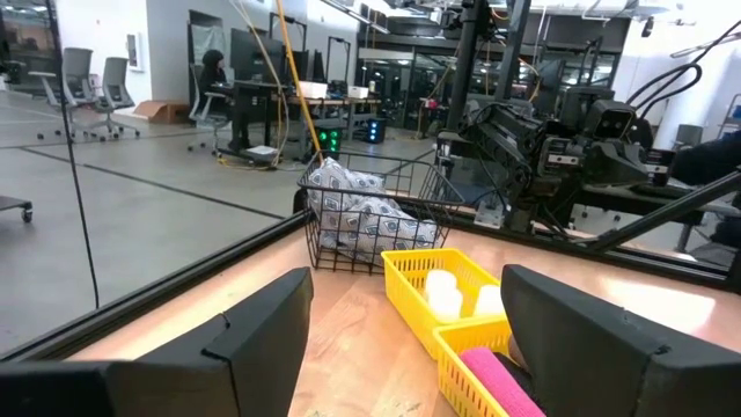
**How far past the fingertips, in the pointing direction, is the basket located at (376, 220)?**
It's 37.5 cm.

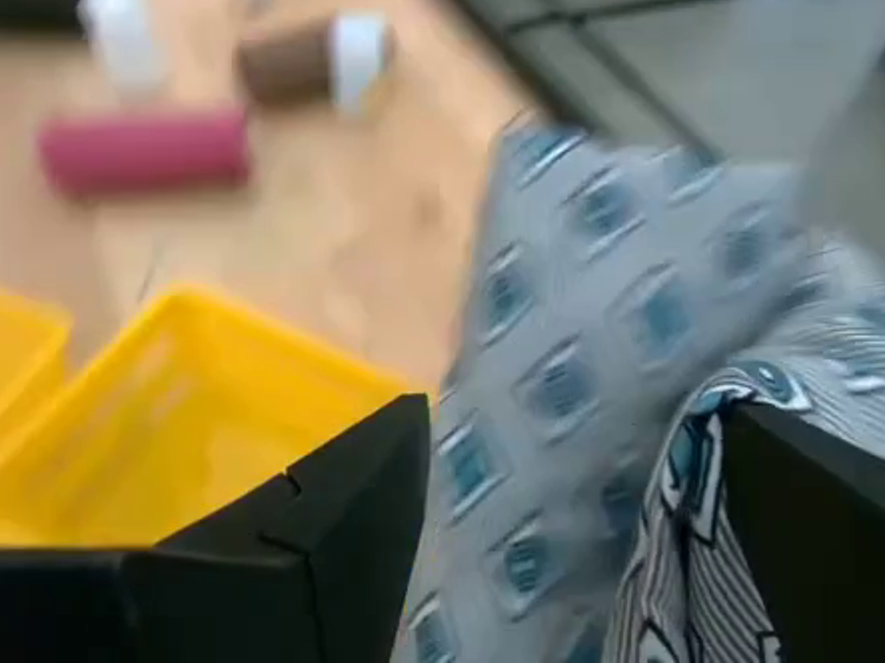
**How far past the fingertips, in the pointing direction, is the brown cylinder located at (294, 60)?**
It's 38.6 cm.

